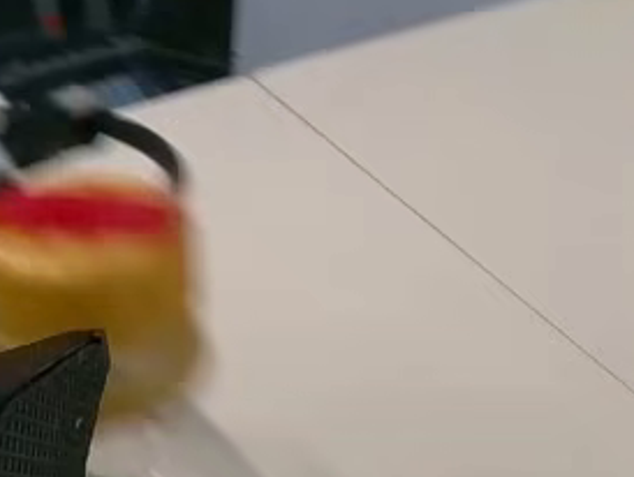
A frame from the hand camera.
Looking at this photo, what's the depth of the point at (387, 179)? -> 56.1 cm
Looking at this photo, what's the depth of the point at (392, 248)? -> 49.2 cm
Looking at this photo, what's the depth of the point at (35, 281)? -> 10.9 cm
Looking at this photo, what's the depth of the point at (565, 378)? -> 38.6 cm
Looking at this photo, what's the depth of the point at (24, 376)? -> 8.2 cm
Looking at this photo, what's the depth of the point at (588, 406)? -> 37.1 cm
